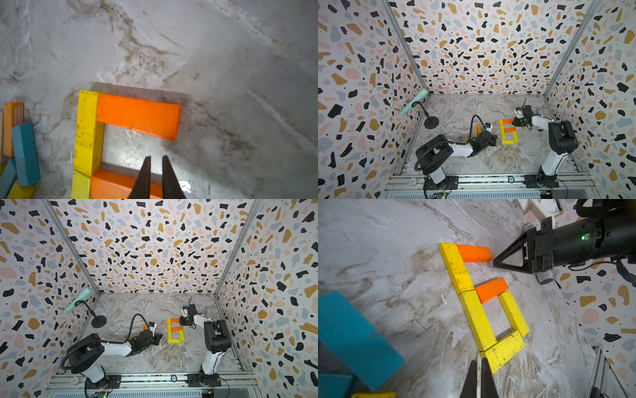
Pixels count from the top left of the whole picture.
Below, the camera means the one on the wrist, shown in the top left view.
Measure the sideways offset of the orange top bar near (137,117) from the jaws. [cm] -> 1.9 to the left
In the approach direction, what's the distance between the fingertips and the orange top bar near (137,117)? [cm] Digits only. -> 2.4
